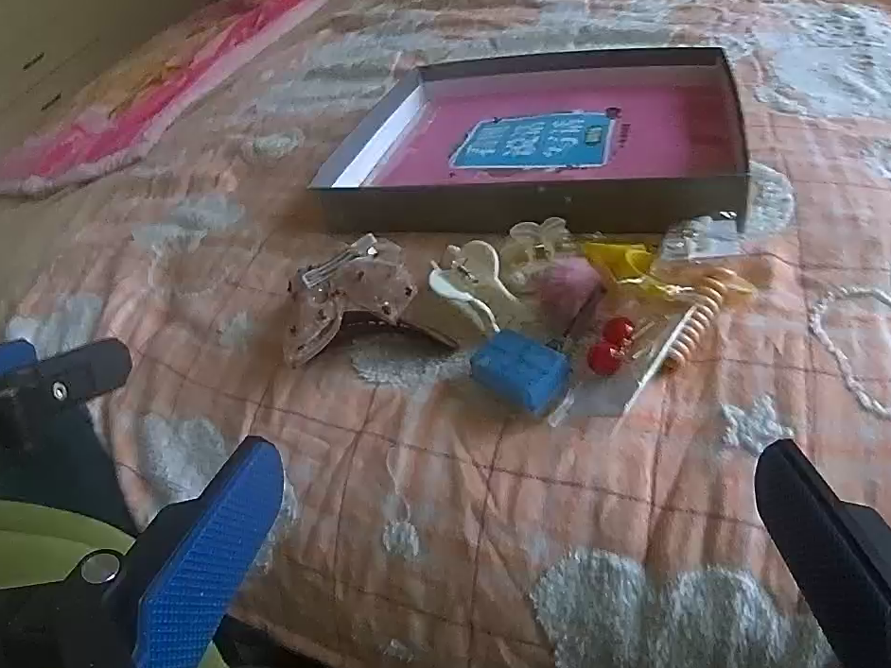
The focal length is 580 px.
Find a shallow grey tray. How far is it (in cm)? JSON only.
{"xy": [526, 211], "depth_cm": 36.7}
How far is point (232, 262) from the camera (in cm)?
41.8
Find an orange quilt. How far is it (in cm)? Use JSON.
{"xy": [857, 345], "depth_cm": 27.0}
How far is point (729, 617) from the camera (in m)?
0.208
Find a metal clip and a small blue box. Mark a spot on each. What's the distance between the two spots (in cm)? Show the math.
Metal clip: pixel (346, 298), depth ≈ 30.7 cm
Small blue box: pixel (521, 373), depth ≈ 28.0 cm
Gap across the image ≈ 10.2 cm
Depth gap = 30.7 - 28.0 = 2.7 cm
Distance = √(gap across the image² + depth gap²) = √(10.2² + 2.7²) = 10.6 cm
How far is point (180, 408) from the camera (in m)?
0.331
